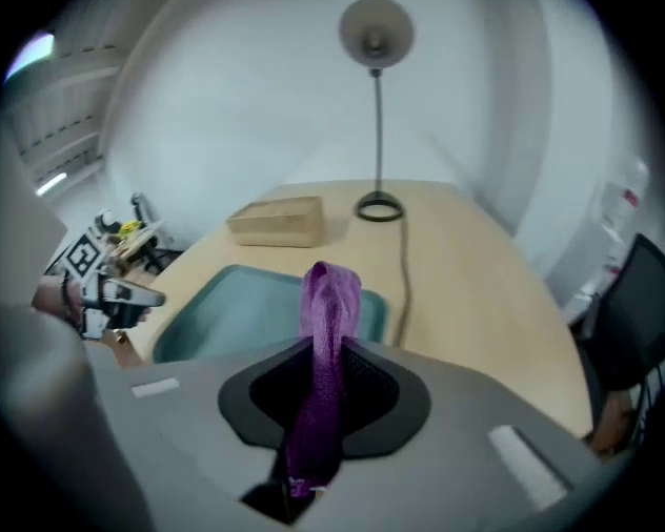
> Determine whether the point at (361, 198) or the point at (399, 302) is closer to the camera.
the point at (399, 302)
> The point at (464, 208) or the point at (348, 116): which one is nearer the camera?
the point at (464, 208)
> Assess if the point at (330, 351) is at a larger distance from the camera than the point at (206, 305).
no
> Along the viewing direction, how far away is the point at (439, 226) (cm)?
around 33.0 cm
> What is the true 3D distance from the point at (399, 302) to the point at (330, 351) (cm)?
around 15.7 cm
